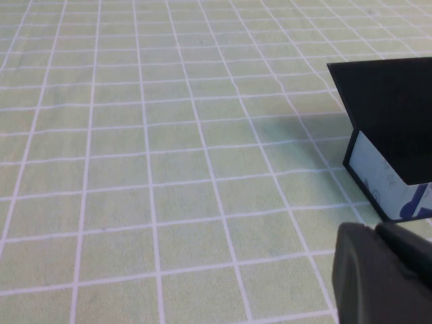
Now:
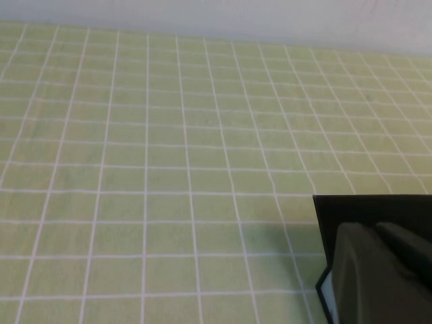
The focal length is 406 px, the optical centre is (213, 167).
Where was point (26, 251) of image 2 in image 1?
[16, 157]
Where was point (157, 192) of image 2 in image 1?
[156, 101]
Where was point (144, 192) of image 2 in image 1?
[141, 102]
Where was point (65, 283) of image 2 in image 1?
[62, 181]
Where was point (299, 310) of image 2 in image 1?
[327, 185]
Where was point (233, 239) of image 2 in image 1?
[245, 132]
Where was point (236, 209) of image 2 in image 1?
[244, 108]
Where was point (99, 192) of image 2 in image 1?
[92, 104]
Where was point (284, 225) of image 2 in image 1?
[299, 116]
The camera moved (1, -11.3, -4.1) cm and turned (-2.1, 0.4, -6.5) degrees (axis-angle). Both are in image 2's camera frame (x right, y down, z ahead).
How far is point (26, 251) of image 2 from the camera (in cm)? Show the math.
Match in image 1: (16, 157)
Lens distortion: small
Corrected for the turn = (16, 157) rotated by (2.1, -0.4, 6.5) degrees = (15, 120)
Disparity in y = 120 − 251 = -131 px
Pixels from centre = 120 − 167 = -47 px
Depth = (focal length × move down − pixels from centre × move ahead) / disparity = (406 × (-11.3) − (-47) × (-4.1)) / (-131) = (-4587.8 − 192.7) / (-131) = -4780.5 / (-131) = 36.5 cm
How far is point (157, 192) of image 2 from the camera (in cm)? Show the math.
Match in image 1: (156, 101)
Lens distortion: small
Corrected for the turn = (156, 101) rotated by (2.1, -0.4, 6.5) degrees = (161, 79)
Disparity in y = 79 − 192 = -113 px
Pixels from centre = 79 − 167 = -88 px
Depth = (focal length × move down − pixels from centre × move ahead) / disparity = (406 × (-11.3) − (-88) × (-4.1)) / (-113) = (-4587.8 − 360.8) / (-113) = -4948.6 / (-113) = 43.8 cm
